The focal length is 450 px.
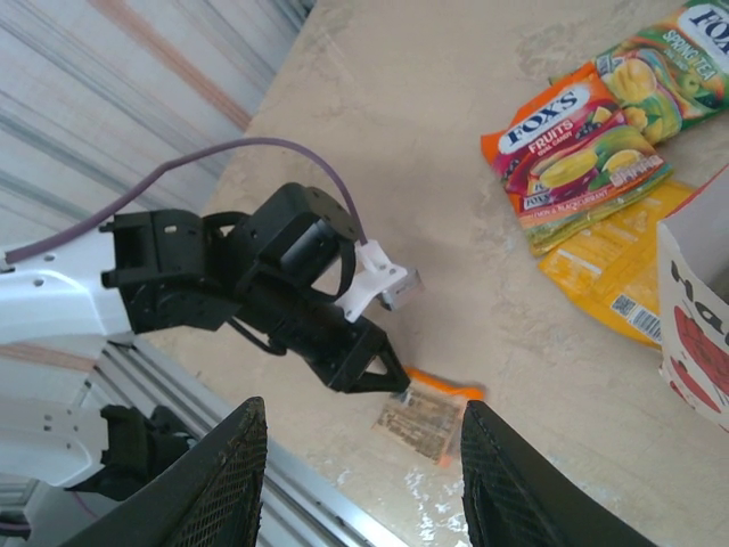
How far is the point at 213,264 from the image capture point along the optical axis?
0.319m

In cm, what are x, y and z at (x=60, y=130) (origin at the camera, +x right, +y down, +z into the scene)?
(-44.2, -20.6, 65.3)

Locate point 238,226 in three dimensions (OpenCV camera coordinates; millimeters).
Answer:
(-93, -34, 338)

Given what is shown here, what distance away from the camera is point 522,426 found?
0.393 m

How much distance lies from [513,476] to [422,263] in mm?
445

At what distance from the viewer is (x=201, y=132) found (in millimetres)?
812

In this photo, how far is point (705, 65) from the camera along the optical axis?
1.303ft

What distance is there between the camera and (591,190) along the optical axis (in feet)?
1.327

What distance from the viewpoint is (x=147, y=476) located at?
1.598 ft

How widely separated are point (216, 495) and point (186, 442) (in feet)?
1.859

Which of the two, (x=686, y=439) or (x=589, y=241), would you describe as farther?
(x=589, y=241)

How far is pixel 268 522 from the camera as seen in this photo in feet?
1.608

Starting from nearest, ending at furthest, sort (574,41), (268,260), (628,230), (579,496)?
(579,496) → (268,260) → (628,230) → (574,41)

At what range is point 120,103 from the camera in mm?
702

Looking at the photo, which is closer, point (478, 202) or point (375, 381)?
point (375, 381)

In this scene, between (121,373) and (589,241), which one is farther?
(121,373)

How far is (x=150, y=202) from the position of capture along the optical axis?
0.779 m

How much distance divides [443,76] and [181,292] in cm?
46.8

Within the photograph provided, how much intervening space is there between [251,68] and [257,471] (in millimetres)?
892

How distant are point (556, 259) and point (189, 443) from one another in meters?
0.483

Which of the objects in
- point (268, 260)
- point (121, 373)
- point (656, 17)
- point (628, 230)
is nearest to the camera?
point (268, 260)

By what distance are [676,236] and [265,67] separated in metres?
0.871

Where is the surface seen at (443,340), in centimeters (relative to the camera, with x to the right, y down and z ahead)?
(8.4, 7.1, 46.2)
